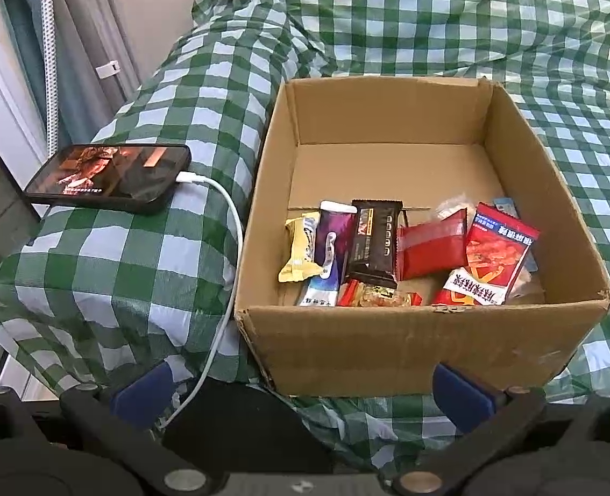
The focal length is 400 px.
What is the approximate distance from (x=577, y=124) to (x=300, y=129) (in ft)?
1.635

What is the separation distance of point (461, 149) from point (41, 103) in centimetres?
86.4

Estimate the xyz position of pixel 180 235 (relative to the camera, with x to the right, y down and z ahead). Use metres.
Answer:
(-0.095, -0.010, 0.294)

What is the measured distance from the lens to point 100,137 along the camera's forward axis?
0.374m

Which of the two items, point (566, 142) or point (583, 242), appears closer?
point (583, 242)

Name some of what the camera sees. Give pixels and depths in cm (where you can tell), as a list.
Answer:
- white charging cable (233, 292)
- smartphone (110, 178): 30.3 cm

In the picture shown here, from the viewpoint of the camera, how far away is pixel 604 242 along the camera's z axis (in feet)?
1.329

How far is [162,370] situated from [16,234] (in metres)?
1.249

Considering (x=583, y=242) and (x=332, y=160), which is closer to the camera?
(x=583, y=242)

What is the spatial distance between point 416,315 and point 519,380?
5.98 inches

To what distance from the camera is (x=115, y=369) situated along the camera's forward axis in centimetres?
29.7

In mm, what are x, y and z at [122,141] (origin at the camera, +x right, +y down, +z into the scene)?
(-177, -106, 352)

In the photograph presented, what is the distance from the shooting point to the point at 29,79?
686mm

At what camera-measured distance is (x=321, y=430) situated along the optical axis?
0.336 meters

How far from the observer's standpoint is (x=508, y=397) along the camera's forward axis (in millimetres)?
88

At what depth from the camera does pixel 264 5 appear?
2.026 ft

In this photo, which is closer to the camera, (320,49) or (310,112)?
(310,112)

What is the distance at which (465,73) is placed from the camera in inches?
25.95
